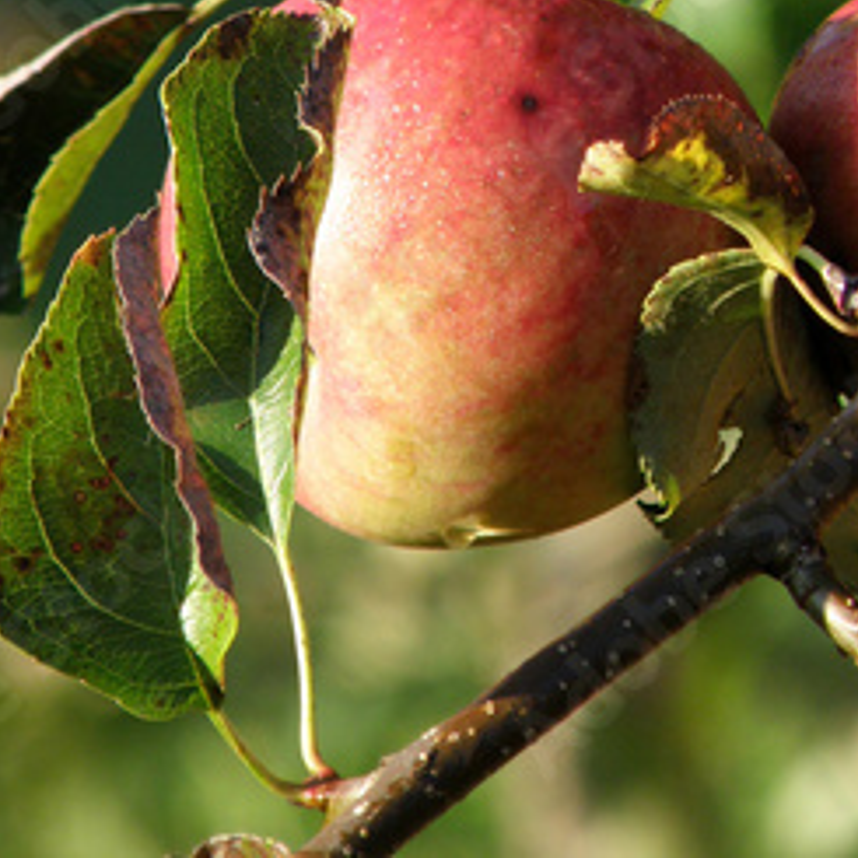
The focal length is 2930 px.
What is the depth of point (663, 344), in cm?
35.9
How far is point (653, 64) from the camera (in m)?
0.368
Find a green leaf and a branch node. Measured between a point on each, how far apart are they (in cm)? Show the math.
Green leaf: pixel (250, 243), depth ≈ 33.2 cm
Branch node: pixel (838, 611), depth ≈ 31.3 cm
Offset across the image ≈ 7.6 cm
Depth offset = 33.2 - 31.3 = 1.9 cm
Straight-line distance = sqrt(offset across the image^2 + depth offset^2) = sqrt(7.6^2 + 1.9^2) = 7.8 cm
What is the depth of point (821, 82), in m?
0.384
